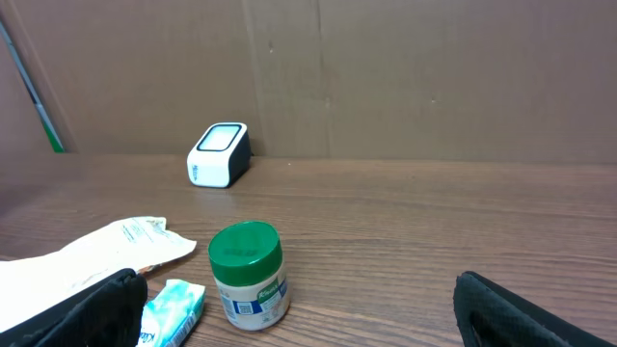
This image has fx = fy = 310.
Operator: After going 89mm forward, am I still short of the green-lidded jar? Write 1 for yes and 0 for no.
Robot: 1
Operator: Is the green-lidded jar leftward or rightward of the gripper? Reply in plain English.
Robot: Left, judging by the image.
